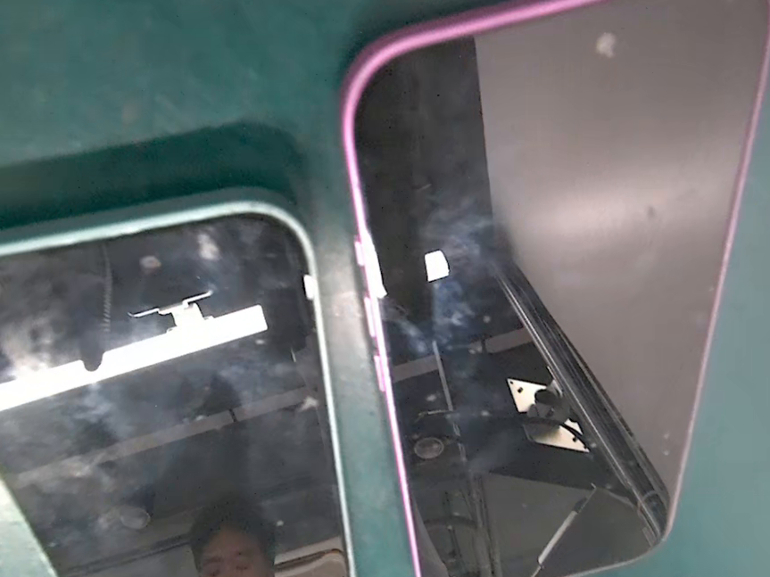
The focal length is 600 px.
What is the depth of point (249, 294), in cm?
11.1
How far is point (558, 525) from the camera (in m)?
0.16
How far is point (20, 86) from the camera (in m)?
0.09
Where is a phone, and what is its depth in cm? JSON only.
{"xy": [550, 124], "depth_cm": 10.0}
